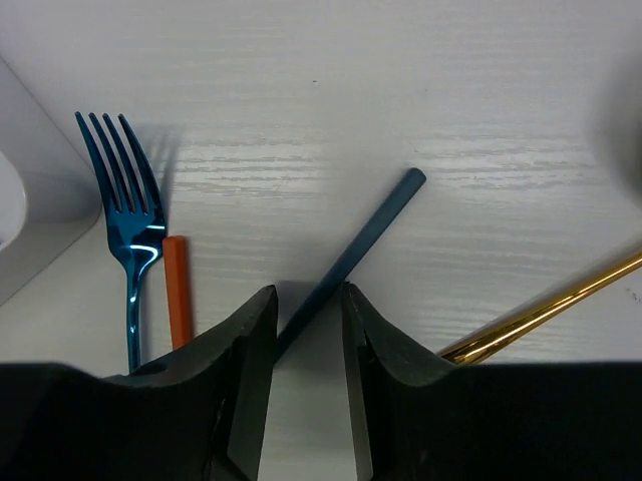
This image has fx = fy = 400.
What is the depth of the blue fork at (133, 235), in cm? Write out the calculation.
True size ≈ 2.4 cm
Opposite edges: (107, 241), (166, 228)
Apparent size = √((166 − 107)² + (241 − 228)²) = 60 px
Depth = focal length × true size / apparent size = 400 × 2.4 / 60 = 16.0 cm
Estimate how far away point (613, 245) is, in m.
0.14
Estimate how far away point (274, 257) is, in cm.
15.1
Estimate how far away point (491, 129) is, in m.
0.14
